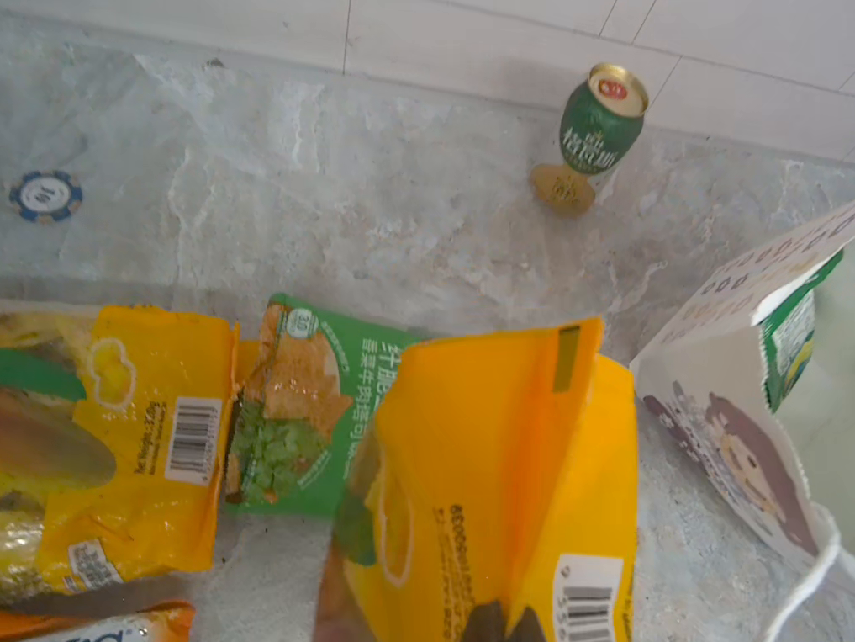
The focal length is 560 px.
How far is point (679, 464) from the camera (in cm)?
44.0
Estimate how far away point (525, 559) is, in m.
0.09
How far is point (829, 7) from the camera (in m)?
0.57
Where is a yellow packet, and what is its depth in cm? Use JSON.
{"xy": [7, 467], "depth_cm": 26.0}
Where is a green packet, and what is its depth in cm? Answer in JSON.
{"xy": [320, 362], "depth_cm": 34.9}
